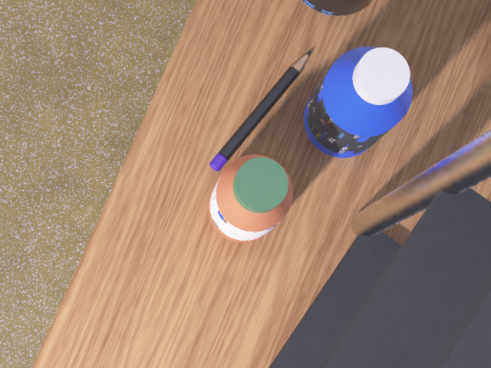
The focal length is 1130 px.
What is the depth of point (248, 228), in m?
0.655
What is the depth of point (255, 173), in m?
0.628
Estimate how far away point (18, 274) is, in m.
1.516
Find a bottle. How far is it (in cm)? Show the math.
Location: (250, 198)
Edges: (222, 171), (275, 224)
Apparent size = √((275 − 222)² + (224 − 171)²) = 75 px
True size ≈ 4.4 cm
Depth = focal length × true size / apparent size = 1130 × 4.4 / 75 = 66.3 cm
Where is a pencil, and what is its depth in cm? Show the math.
Location: (258, 114)
Edges: (213, 168), (311, 51)
Apparent size = √((311 − 213)² + (168 − 51)²) = 153 px
True size ≈ 10.3 cm
Depth = focal length × true size / apparent size = 1130 × 10.3 / 153 = 76.1 cm
